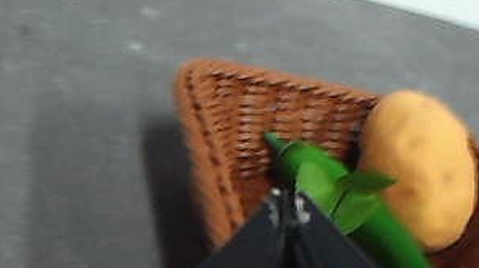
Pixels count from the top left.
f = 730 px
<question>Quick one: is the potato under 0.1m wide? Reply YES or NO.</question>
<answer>YES</answer>
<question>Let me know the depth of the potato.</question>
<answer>Somewhere near 0.387m.</answer>
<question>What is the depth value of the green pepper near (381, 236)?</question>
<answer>Around 0.357m.</answer>
